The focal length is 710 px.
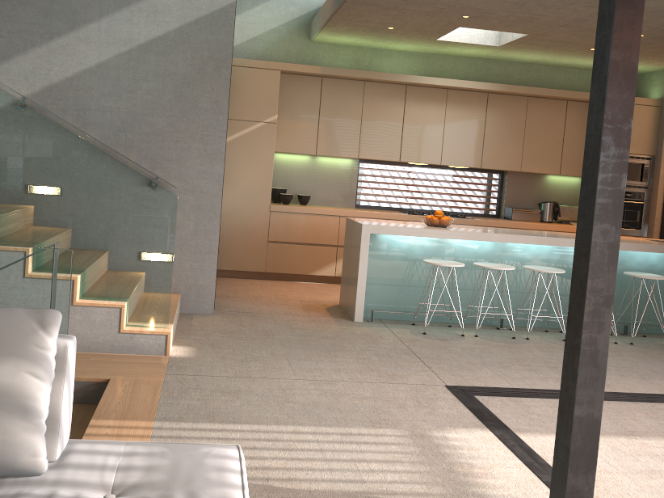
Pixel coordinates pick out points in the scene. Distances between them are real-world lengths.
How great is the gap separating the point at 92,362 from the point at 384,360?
2075mm

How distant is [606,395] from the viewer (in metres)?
4.98

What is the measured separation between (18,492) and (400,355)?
12.4 feet

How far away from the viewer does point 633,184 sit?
9.11m

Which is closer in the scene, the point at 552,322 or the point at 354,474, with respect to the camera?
the point at 354,474

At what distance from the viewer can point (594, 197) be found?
282 cm

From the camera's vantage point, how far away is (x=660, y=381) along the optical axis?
5.48 meters

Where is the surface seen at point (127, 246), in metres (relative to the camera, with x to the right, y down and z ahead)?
(-1.42, -0.01, 4.90)

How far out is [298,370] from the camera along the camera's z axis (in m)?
4.89

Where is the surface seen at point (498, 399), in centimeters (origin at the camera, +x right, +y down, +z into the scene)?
(107, 97, 472)

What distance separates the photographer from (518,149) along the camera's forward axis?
29.7 feet

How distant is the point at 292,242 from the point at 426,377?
12.4ft

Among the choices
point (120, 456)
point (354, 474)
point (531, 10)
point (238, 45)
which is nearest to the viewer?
point (120, 456)

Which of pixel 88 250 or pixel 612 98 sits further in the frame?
pixel 88 250

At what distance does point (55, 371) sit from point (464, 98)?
7370mm

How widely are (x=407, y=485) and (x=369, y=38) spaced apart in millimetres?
6191

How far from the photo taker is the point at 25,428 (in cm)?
212

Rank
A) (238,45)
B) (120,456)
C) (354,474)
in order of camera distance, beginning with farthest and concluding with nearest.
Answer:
1. (238,45)
2. (354,474)
3. (120,456)

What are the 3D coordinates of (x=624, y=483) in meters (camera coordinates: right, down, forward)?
(1.40, 1.13, 3.57)

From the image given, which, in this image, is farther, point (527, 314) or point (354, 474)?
point (527, 314)

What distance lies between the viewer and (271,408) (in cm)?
409

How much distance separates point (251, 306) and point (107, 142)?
2.05 metres

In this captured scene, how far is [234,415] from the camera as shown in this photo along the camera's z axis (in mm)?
3937
